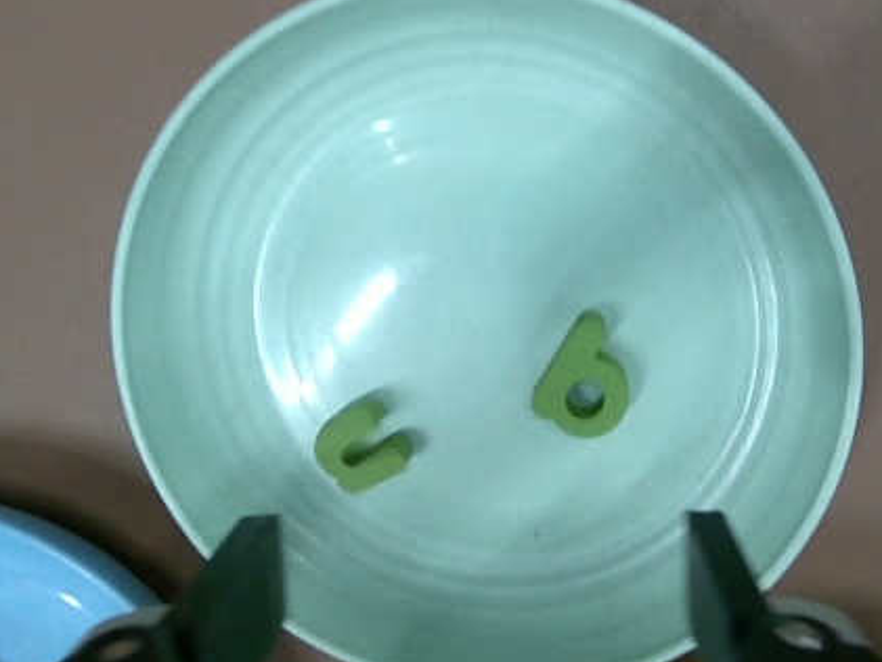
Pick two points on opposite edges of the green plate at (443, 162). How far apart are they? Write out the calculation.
Actual size ≈ 19.5 cm
Opposite edges: (206, 78), (771, 580)
Size in pixels = sqrt((771 - 206)^2 + (580 - 78)^2) = 756 px
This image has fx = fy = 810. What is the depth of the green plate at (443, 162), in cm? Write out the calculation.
Depth = focal length * actual size / size in pixels = 810 * 19.5 / 756 = 20.9 cm
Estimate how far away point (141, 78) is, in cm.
23.4
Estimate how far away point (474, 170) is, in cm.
22.3
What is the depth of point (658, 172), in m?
0.21
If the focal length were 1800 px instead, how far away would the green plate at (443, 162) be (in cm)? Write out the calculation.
Depth = focal length * actual size / size in pixels = 1800 * 19.5 / 756 = 46.4 cm
